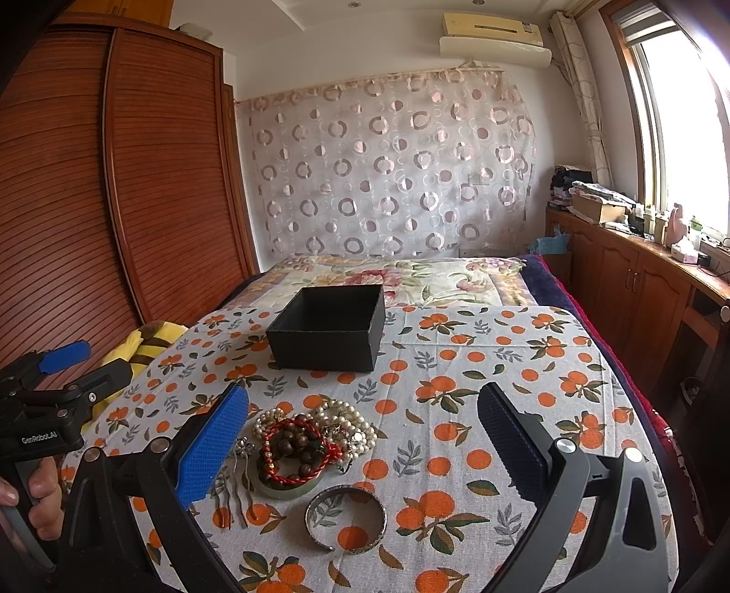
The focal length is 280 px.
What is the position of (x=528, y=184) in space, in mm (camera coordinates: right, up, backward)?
(1278, 958, -1749)

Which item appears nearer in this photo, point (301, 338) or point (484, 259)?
point (301, 338)

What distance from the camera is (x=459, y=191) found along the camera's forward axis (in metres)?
1.926

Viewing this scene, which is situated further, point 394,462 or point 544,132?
point 544,132

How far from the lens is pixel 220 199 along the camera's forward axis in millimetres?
1194

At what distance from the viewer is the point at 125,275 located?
706 mm

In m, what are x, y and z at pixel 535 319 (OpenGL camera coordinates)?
(0.261, -0.017, -0.369)

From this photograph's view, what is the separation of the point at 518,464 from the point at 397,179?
2.177m

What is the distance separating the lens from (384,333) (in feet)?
1.290

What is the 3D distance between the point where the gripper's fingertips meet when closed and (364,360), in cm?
18.6

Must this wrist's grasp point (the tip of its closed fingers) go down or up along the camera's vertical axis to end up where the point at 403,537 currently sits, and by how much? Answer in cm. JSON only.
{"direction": "down", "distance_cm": 12.6}

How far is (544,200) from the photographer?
1780mm

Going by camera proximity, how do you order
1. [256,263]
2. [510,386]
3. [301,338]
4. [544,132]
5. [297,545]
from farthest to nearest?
[256,263], [544,132], [301,338], [510,386], [297,545]

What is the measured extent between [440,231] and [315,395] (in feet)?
6.701

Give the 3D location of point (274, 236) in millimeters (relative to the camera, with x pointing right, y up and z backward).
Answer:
(-779, 625, -2343)

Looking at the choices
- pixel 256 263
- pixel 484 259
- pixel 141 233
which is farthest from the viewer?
pixel 256 263

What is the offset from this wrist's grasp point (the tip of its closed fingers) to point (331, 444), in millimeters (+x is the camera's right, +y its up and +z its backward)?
(-27, -77, -83)

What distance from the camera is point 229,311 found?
52.9 centimetres

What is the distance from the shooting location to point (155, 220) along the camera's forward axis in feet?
2.674

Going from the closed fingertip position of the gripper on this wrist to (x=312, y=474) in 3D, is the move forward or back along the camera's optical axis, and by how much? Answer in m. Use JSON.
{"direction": "forward", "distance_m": 0.065}

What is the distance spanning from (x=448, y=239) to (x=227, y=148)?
5.558 feet

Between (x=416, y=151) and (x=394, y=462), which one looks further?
(x=416, y=151)

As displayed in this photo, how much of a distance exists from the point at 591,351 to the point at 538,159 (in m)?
2.110

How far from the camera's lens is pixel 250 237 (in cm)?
233.2

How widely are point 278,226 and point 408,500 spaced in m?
2.408

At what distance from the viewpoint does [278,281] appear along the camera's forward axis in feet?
4.392

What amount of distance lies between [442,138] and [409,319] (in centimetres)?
191.9
